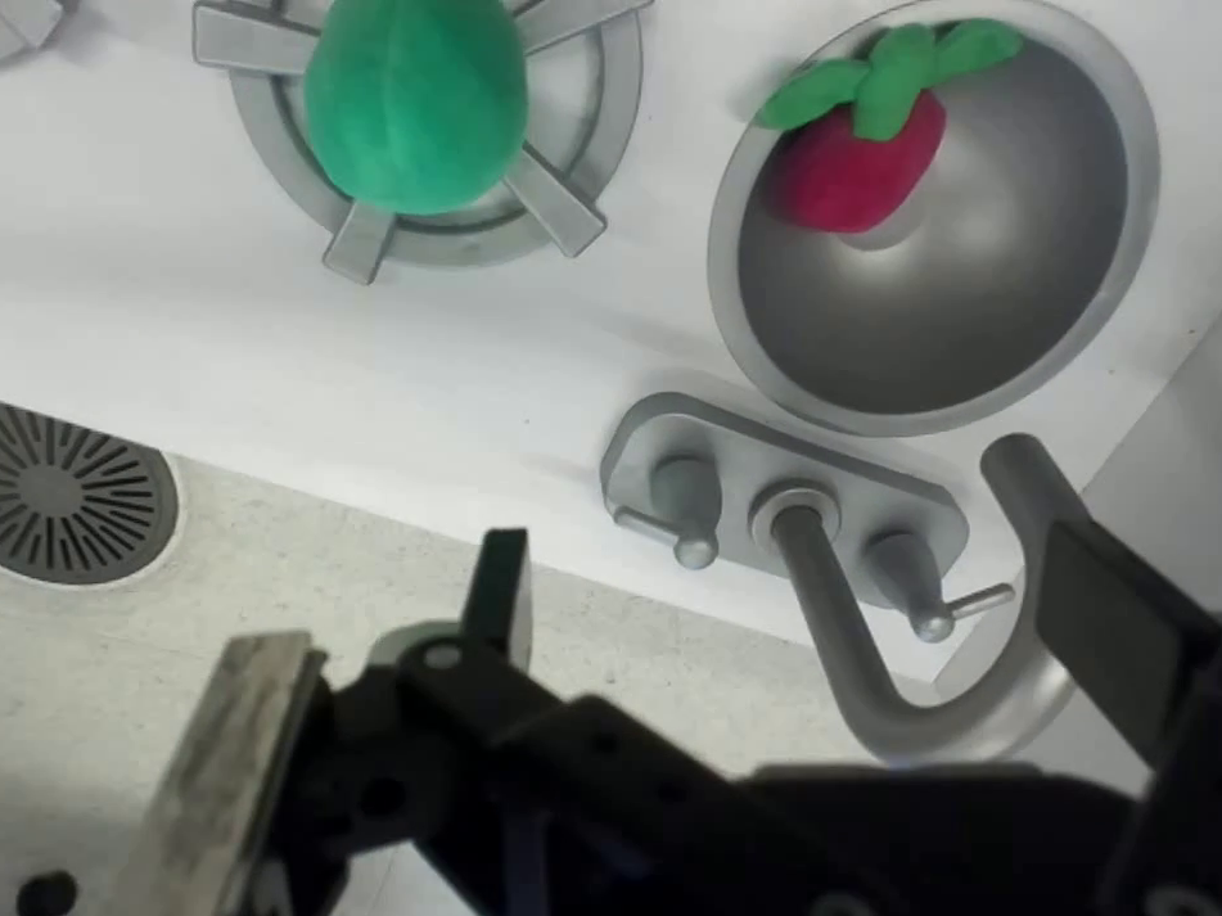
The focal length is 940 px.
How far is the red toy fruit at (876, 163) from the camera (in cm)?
33.8
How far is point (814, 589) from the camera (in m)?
0.32
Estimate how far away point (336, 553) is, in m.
0.95
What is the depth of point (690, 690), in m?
0.97
